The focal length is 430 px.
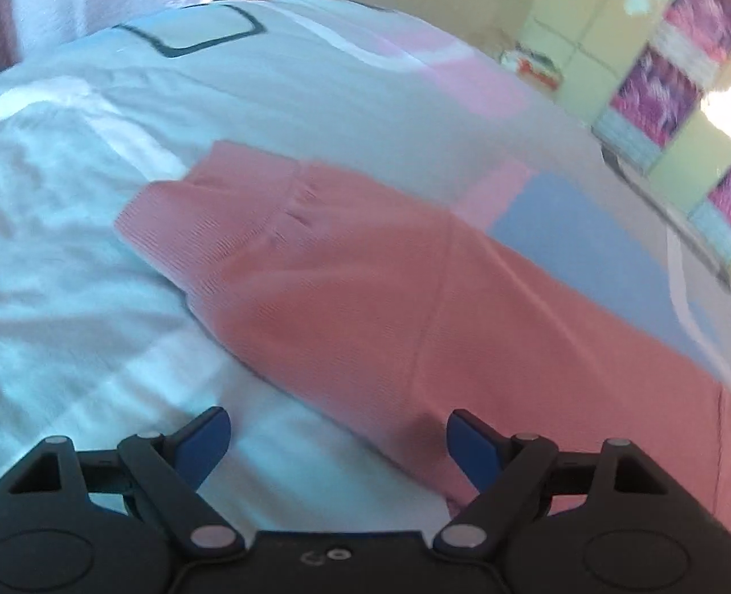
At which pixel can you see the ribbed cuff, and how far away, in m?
(213,208), 0.189 m

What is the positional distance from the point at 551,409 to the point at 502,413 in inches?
1.32

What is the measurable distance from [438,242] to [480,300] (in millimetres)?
39

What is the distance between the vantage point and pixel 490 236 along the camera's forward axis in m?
0.254

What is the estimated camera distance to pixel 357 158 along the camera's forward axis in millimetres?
254

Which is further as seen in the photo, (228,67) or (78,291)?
(228,67)

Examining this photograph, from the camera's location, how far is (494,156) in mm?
313

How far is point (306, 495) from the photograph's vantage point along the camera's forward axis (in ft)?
0.456

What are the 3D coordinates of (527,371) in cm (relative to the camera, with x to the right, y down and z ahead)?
(8.3, 3.7, 20.3)

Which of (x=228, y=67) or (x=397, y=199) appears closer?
(x=397, y=199)

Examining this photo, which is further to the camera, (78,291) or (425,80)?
(425,80)

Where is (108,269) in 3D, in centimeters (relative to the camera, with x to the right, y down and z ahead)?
(-11.4, -1.3, 16.4)

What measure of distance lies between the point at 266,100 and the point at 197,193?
11.3cm

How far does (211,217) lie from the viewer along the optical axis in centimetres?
18.6

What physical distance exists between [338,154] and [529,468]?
0.216m

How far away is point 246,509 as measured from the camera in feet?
0.420

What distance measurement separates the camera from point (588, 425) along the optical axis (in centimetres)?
19.7

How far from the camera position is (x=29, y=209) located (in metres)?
0.164
